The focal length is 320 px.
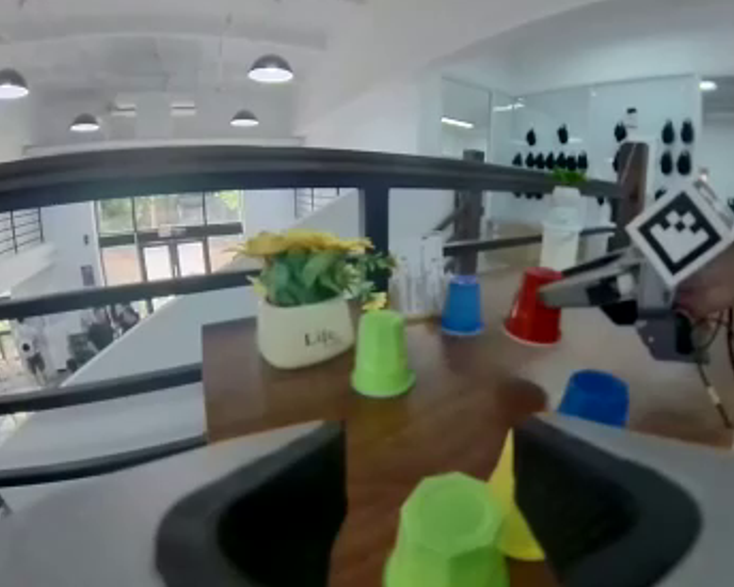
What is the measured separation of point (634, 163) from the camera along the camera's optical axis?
50.47 inches

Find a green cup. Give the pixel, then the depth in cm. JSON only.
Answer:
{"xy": [447, 558], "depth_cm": 11.1}

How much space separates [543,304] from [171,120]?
20.599 feet

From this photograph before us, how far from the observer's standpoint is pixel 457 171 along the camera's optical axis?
73.5 cm

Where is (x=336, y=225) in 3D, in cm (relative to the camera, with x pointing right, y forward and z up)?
(-21.5, 215.9, 46.0)

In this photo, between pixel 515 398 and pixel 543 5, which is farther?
pixel 543 5

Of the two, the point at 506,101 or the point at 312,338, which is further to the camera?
the point at 506,101

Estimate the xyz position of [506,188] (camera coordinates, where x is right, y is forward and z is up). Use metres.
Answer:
(0.406, 0.852, 0.307)

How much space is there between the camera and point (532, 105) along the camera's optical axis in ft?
11.390

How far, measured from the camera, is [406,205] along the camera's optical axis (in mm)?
2398

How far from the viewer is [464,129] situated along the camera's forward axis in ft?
11.980

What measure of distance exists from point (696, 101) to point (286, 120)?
6.230 m

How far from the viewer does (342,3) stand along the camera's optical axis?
3212 millimetres

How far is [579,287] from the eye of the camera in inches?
10.55

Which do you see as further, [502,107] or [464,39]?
[502,107]

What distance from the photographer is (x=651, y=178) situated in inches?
95.88

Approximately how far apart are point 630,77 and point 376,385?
4070 mm

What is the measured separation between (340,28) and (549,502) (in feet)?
17.463
